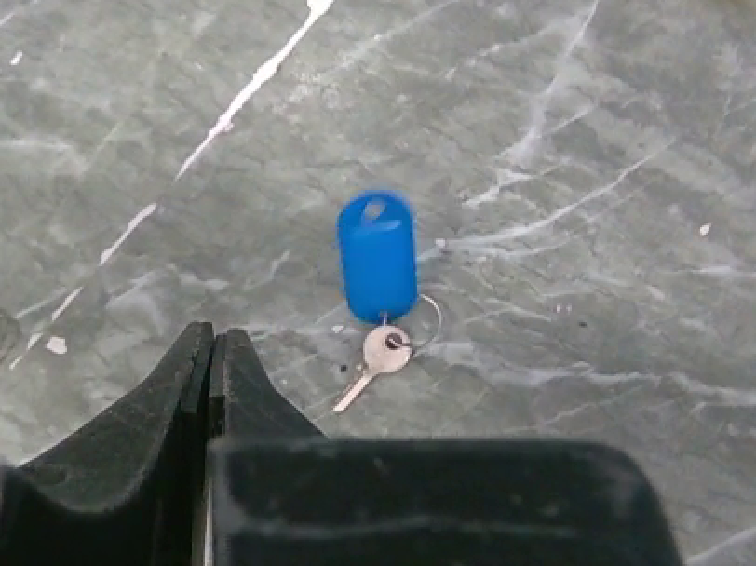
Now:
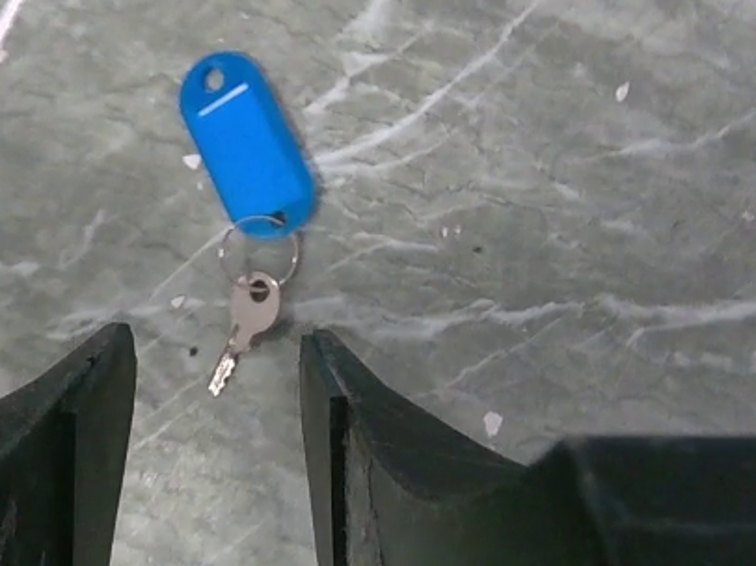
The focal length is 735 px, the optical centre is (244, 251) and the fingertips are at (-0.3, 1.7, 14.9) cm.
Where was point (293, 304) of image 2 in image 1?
[431, 344]
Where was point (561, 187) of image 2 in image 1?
[652, 289]
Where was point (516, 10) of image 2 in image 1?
[632, 160]
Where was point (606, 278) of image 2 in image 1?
[680, 360]
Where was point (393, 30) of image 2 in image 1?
[538, 159]
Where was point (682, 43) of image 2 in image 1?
[753, 203]
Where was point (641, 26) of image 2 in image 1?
[723, 187]
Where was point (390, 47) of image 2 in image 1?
[534, 170]
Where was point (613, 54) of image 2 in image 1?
[701, 202]
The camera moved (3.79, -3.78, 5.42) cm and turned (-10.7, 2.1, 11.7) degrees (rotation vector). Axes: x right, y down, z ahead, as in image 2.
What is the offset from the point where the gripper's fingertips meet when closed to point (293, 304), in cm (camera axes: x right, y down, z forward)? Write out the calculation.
Same point in image 1: (431, 344)
Lens distortion: small
Without the rotation = (431, 344) rotated by (10.7, -2.1, -11.7) degrees = (403, 170)
Parallax in y = 170 - 304 = -134 px
Pixels from centre = 170 - 251 = -81 px
Depth = (focal length * move down - pixels from centre * move ahead) / parallax = (735 * (-3.78) - (-81) * 5.42) / (-134) = (-2778.3 - (-439.02)) / (-134) = -2339.28 / (-134) = 17.5 cm
Right of the camera = (x - centre x) * depth / focal length = (293 - 244) * 17.5 / 735 = 1.2 cm
Down from the camera = (y - centre y) * depth / focal length = (304 - 251) * 17.5 / 735 = 1.3 cm
Offset = (right, down, depth) - fingertips = (1.2, 1.3, 17.5) - (-0.3, 1.7, 14.9) = (1.5, -0.4, 2.6) cm
Is that point where the fingertips would close? no
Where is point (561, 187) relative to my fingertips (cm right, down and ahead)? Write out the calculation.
Same point in image 1: (652, 289)
Lens distortion: small
Without the rotation = (652, 289) rotated by (10.7, -2.1, -11.7) degrees = (610, 71)
Parallax in y = 71 - 187 = -116 px
Pixels from centre = 71 - 251 = -180 px
Depth = (focal length * move down - pixels from centre * move ahead) / parallax = (735 * (-3.78) - (-180) * 5.42) / (-116) = (-2778.3 - (-975.6)) / (-116) = -1802.7 / (-116) = 15.5 cm
Right of the camera = (x - centre x) * depth / focal length = (561 - 244) * 15.5 / 735 = 6.7 cm
Down from the camera = (y - centre y) * depth / focal length = (187 - 251) * 15.5 / 735 = -1.3 cm
Offset = (right, down, depth) - fingertips = (6.7, -1.3, 15.5) - (-0.3, 1.7, 14.9) = (7.0, -3.0, 0.6) cm
Is that point where the fingertips would close? no
